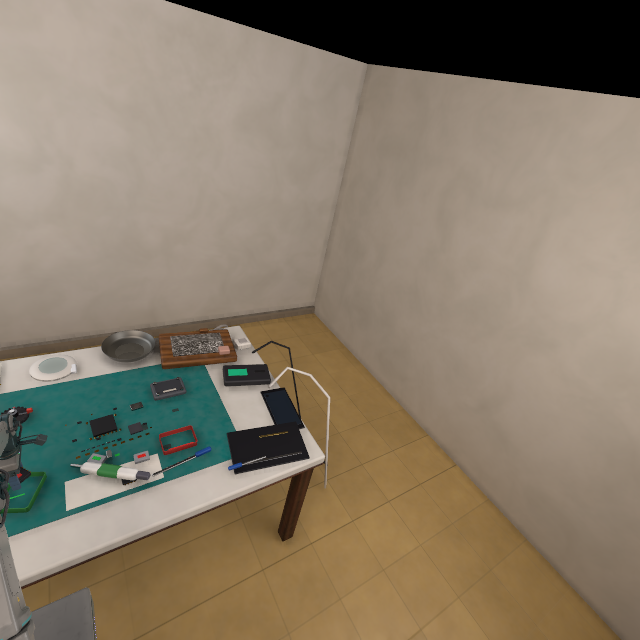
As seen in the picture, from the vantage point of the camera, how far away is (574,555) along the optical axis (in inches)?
83.55

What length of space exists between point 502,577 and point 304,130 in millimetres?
3406

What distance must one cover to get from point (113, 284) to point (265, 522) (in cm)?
211.4

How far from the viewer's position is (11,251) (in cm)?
242.3

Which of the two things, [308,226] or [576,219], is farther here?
[308,226]

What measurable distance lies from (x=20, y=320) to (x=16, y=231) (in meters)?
0.694

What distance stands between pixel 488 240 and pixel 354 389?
1646 mm

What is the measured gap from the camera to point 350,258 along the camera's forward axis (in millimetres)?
3498

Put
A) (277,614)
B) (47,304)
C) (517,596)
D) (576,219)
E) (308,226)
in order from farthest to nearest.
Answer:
1. (308,226)
2. (47,304)
3. (517,596)
4. (576,219)
5. (277,614)

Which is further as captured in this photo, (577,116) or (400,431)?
(400,431)

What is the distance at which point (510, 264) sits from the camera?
7.239 feet

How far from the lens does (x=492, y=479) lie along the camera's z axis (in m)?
2.514

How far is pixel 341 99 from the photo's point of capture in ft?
9.896

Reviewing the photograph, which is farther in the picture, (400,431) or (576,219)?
(400,431)

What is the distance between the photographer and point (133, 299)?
3038 mm

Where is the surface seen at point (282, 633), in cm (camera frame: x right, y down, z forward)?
(-17.6, 147.1, 170.6)

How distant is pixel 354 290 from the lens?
3.513 meters

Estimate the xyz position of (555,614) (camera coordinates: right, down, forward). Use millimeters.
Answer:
(1305, 1632, 2015)

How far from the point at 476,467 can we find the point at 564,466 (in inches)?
24.52

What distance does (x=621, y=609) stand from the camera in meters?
1.955

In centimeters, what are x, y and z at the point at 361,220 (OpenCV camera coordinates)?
(37.5, -90.0, 329.1)

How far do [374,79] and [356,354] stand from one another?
238.5 centimetres

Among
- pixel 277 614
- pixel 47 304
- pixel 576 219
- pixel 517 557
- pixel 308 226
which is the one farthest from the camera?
pixel 308 226
